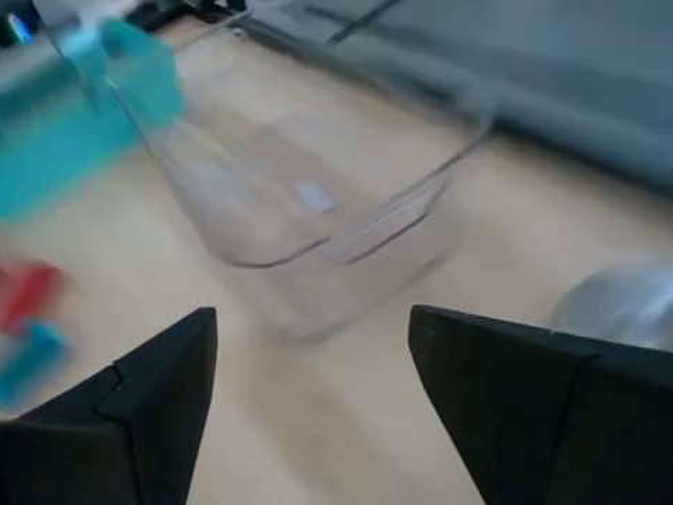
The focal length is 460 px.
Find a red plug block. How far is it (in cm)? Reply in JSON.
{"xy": [39, 279], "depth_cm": 37.9}
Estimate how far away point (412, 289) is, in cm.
31.1
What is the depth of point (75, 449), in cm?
4.6
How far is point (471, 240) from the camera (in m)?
0.323
